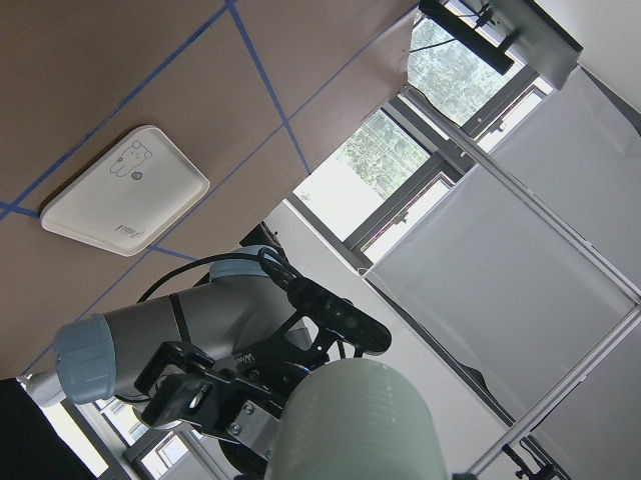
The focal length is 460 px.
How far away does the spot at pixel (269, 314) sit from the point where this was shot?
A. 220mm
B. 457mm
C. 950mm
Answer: B.
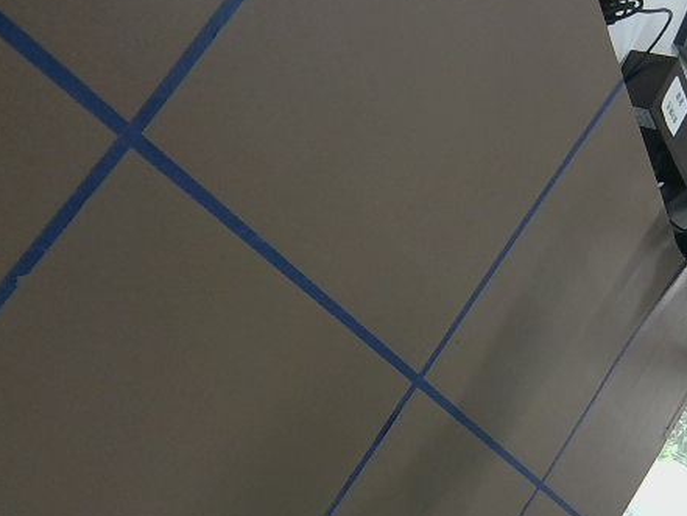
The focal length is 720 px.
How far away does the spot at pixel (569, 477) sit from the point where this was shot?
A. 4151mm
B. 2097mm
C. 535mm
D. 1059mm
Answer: D.
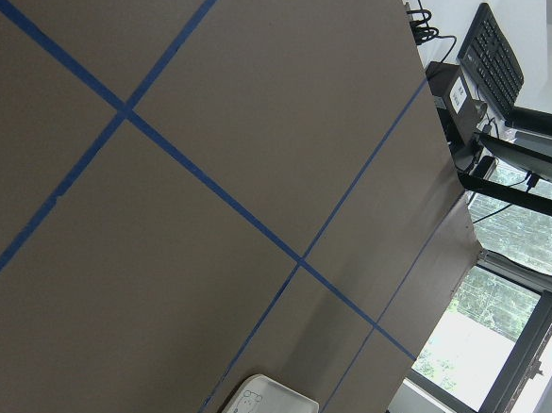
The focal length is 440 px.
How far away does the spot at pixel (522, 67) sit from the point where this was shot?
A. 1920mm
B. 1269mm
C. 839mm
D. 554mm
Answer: B.
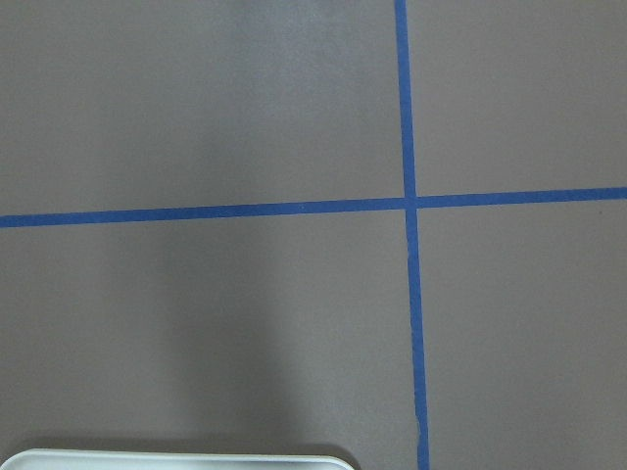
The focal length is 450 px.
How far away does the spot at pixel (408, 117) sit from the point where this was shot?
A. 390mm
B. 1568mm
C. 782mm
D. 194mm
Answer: A.
